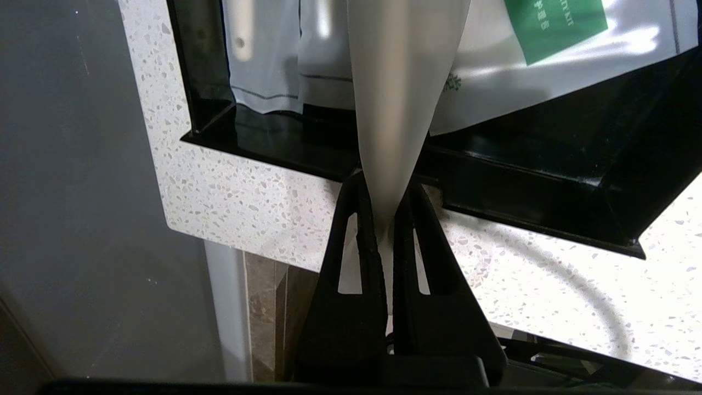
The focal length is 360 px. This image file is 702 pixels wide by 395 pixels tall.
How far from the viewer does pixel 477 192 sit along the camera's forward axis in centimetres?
16.4

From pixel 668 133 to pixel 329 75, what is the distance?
14.1 centimetres

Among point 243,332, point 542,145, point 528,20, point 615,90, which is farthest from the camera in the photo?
point 243,332

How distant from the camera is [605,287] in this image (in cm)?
21.0

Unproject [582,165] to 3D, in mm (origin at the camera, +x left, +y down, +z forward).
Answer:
(-112, -17, 172)

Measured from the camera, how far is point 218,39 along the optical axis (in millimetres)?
169

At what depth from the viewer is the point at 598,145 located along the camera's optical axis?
0.165 m

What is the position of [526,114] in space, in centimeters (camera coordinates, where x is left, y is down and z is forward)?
(-8.2, -4.1, 16.6)

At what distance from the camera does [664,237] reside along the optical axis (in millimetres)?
184

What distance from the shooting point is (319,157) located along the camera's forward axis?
169 millimetres

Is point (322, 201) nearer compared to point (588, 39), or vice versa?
point (588, 39)

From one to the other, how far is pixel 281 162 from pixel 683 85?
16.3 cm

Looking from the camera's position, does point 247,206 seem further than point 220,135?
Yes

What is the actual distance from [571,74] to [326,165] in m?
0.106

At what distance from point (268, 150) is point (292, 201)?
0.069 meters

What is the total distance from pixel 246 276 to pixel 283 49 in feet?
1.997

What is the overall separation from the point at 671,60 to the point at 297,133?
157 millimetres

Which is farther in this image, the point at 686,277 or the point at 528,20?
the point at 686,277

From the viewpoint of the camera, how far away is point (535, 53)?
0.133 m

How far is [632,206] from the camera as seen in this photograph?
148mm

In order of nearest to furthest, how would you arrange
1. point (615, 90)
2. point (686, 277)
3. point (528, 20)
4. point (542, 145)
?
point (528, 20) < point (615, 90) < point (542, 145) < point (686, 277)

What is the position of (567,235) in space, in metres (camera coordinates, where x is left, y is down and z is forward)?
(-0.090, 0.014, 0.147)

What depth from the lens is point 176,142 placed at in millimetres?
232
